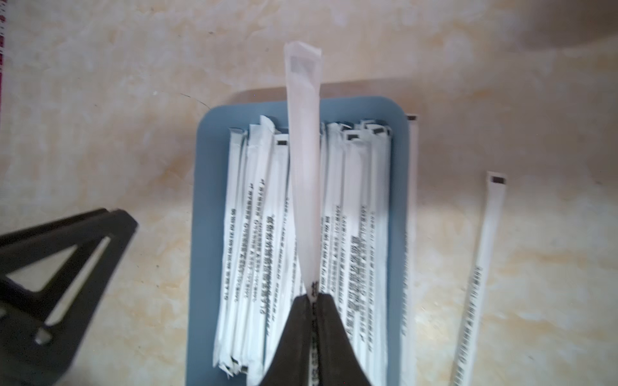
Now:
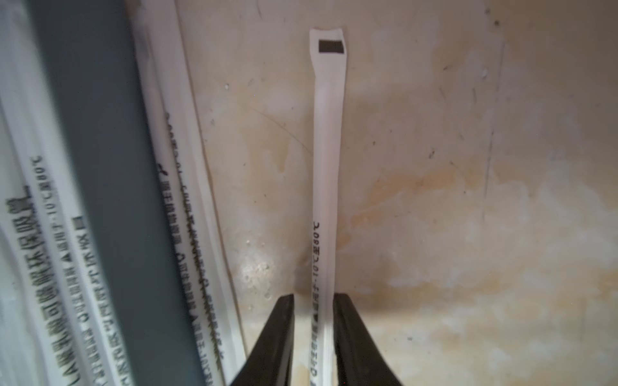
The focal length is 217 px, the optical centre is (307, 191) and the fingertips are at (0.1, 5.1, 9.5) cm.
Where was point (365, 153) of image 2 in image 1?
[511, 234]
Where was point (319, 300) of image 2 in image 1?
[474, 313]
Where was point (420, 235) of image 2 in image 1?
[542, 288]
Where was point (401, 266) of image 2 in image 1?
[528, 306]
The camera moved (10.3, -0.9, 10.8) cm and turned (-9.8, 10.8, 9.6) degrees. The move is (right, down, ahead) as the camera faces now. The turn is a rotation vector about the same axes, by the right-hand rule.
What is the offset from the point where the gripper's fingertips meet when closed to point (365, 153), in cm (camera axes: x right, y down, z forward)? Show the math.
Same point in image 1: (511, 234)
Lens distortion: small
Without the rotation = (511, 234) rotated by (9.8, -10.8, -9.6) degrees = (445, 167)
Parallax in x = 445 - 365 = 80 px
Pixels from centre = 445 - 307 = 138 px
Depth = (focal length · move right - pixels from centre · move ahead) / parallax = (217 · 10.3 - 138 · 10.8) / 80 = (2235.1 - 1490.4) / 80 = 744.7 / 80 = 9.3 cm
Right of the camera = (x - centre x) · depth / focal length = (365 - 307) · 9.3 / 217 = 2.5 cm
Down from the camera = (y - centre y) · depth / focal length = (153 - 191) · 9.3 / 217 = -1.6 cm
From the fingertips = (right, down, depth) - fingertips = (2.5, -1.6, 9.3) - (0.1, 5.1, 9.5) = (2.4, -6.7, -0.2) cm
Is that point where the fingertips would close? no
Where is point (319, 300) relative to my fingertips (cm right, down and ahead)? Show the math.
Same point in image 1: (474, 313)
Lens distortion: small
Without the rotation = (474, 313) rotated by (9.8, -10.8, -9.6) degrees = (420, 237)
Parallax in x = 420 - 319 = 101 px
Pixels from centre = 420 - 307 = 113 px
Depth = (focal length · move right - pixels from centre · move ahead) / parallax = (217 · 10.3 - 113 · 10.8) / 101 = (2235.1 - 1220.4) / 101 = 1014.7 / 101 = 10.0 cm
Right of the camera ≈ 0.6 cm
Down from the camera ≈ 4.8 cm
From the fingertips = (right, down, depth) - fingertips = (0.6, 4.8, 10.0) - (0.1, 5.1, 9.5) = (0.5, -0.3, 0.5) cm
Is that point where the fingertips would close? maybe
